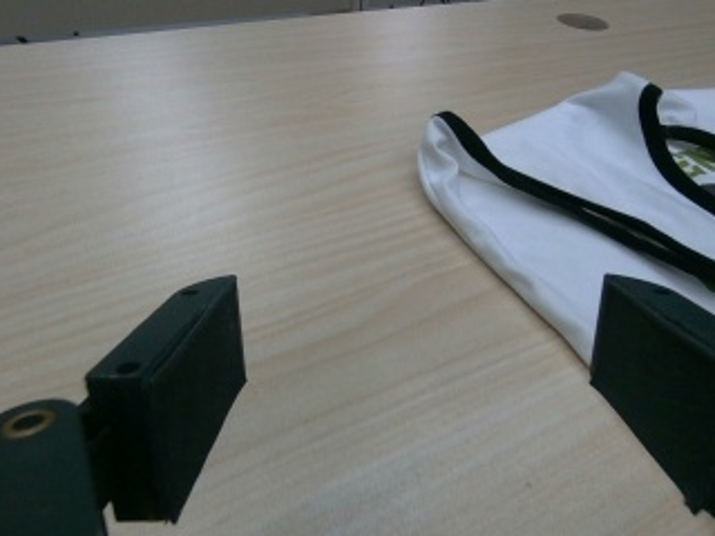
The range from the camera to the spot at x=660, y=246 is 20 centimetres.
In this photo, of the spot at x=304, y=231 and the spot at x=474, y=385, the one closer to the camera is the spot at x=474, y=385.
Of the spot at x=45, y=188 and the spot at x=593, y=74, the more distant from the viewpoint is the spot at x=593, y=74.
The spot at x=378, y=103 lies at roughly 31 centimetres from the camera.
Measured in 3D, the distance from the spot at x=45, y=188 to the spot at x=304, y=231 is 13 centimetres.
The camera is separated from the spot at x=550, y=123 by 28 centimetres.
